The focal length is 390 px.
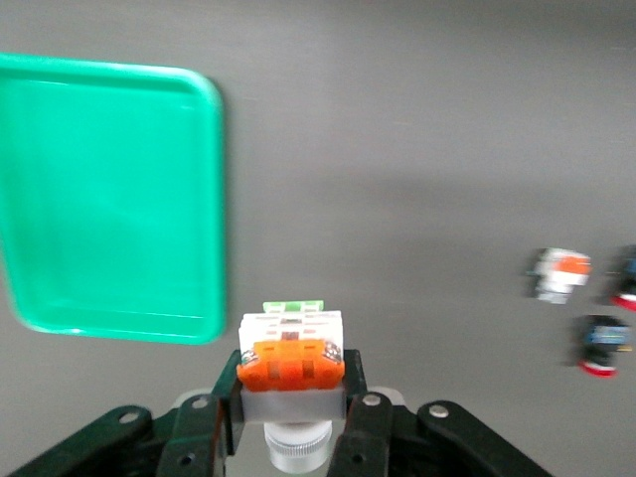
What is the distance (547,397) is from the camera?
54.7cm

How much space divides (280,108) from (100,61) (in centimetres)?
19.9

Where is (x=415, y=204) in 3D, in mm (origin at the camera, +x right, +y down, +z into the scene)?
(112, -45, 454)

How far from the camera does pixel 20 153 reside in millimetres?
445

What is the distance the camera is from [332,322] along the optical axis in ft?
0.461

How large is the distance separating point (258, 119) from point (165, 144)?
11.2 cm

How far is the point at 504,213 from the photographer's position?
0.455m

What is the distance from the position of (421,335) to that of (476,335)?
0.073 m

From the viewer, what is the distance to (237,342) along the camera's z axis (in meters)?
0.532

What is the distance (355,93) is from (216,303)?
0.971ft

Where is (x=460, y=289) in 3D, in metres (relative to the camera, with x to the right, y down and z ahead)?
(0.178, 0.060, 0.491)

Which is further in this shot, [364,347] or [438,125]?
[364,347]

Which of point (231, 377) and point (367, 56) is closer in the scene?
point (231, 377)

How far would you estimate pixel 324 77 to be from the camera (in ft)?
1.345

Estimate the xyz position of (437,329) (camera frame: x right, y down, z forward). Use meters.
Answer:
(0.156, 0.116, 0.513)

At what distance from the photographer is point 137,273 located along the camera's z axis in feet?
1.631

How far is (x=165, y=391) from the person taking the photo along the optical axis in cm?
56.5

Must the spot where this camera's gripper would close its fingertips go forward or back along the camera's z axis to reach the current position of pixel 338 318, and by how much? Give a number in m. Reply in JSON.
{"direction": "back", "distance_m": 0.021}

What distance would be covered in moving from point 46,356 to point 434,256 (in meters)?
0.561

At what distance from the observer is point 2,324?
1.747 feet

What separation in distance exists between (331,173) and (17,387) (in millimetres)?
564

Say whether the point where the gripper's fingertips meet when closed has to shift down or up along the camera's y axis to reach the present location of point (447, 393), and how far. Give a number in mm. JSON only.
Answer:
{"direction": "down", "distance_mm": 153}

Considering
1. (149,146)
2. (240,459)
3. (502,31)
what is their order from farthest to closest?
(240,459)
(149,146)
(502,31)

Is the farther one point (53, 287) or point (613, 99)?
point (53, 287)

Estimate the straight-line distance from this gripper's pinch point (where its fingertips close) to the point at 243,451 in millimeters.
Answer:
527

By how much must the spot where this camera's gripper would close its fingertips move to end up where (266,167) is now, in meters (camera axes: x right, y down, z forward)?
(-0.052, -0.149, 0.281)

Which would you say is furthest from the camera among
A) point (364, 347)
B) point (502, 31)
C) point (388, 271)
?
point (364, 347)
